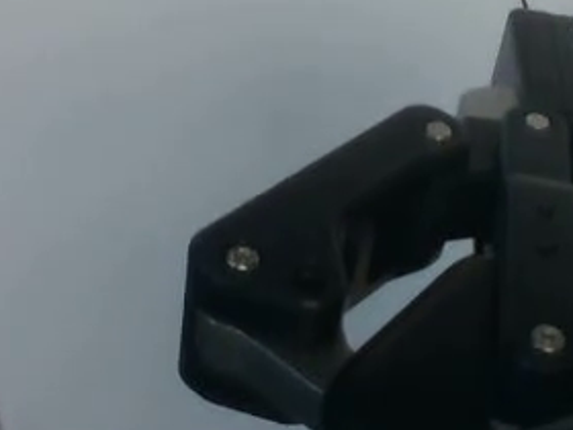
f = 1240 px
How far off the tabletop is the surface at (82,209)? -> 0 mm.
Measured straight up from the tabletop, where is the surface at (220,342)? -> 259 mm.
